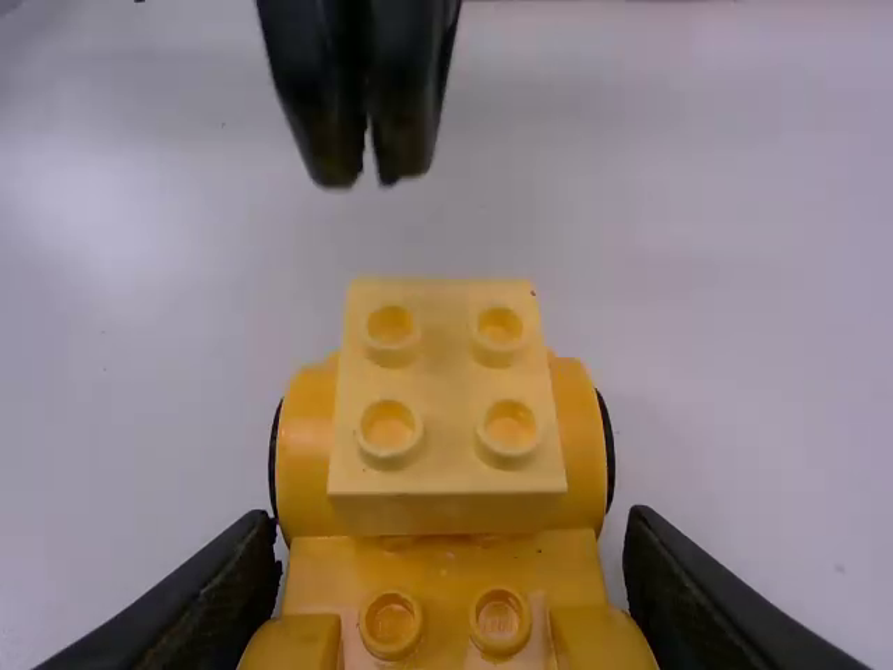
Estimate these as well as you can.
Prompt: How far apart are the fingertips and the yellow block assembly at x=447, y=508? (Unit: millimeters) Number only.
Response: 19

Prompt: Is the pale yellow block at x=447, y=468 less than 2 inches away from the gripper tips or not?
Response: Yes

